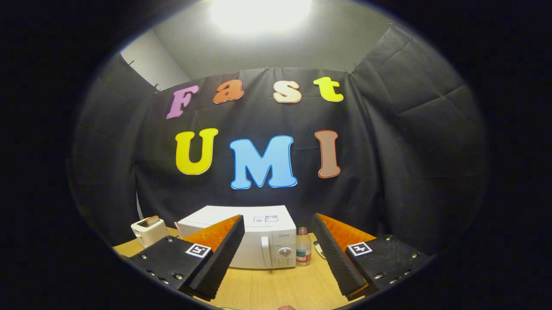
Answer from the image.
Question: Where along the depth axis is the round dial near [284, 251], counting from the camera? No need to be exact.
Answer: About 0.35 m.

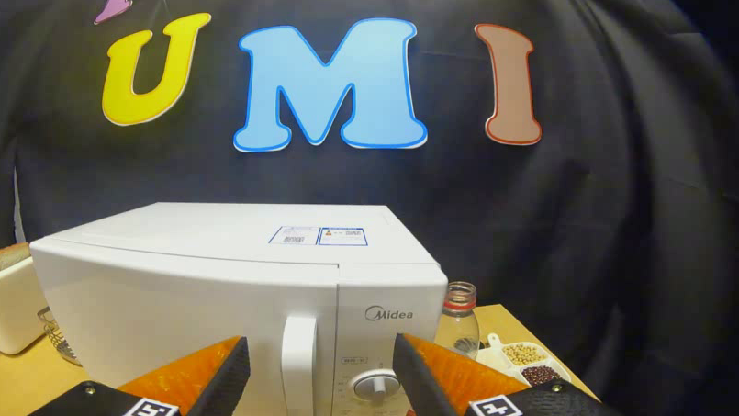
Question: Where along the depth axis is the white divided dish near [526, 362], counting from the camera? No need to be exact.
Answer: About 0.35 m.

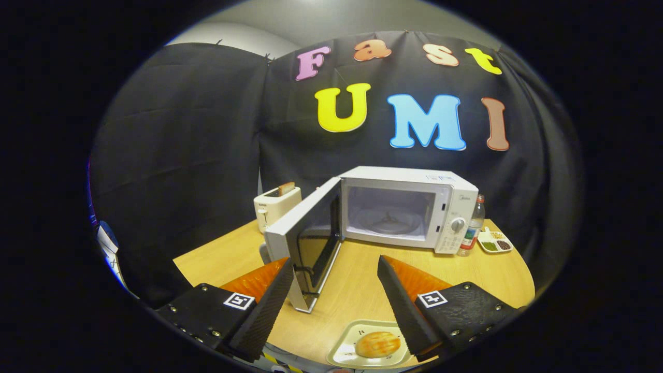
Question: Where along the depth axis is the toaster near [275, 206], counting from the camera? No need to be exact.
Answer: About 0.55 m.

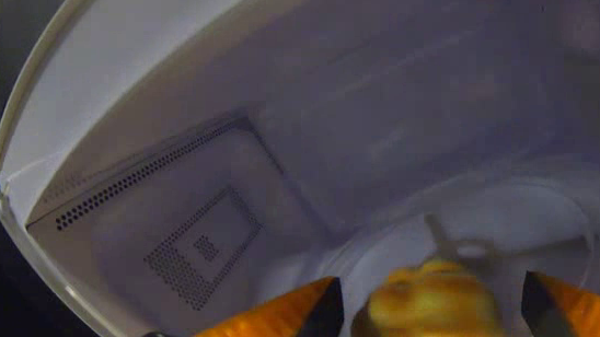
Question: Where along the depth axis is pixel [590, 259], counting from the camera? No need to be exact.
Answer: About 0.13 m.

